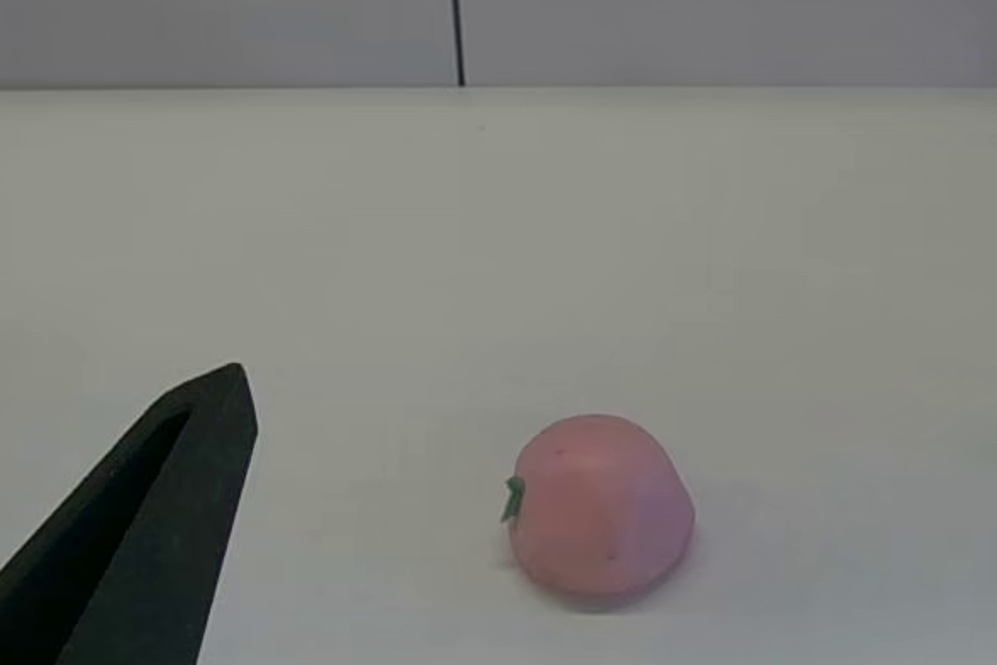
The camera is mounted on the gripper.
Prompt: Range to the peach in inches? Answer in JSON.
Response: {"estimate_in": 13.4}

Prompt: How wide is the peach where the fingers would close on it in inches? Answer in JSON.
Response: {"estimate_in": 2.4}

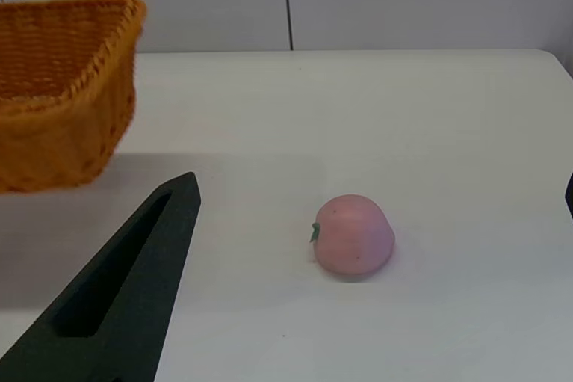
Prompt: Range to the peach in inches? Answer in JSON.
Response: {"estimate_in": 13.4}

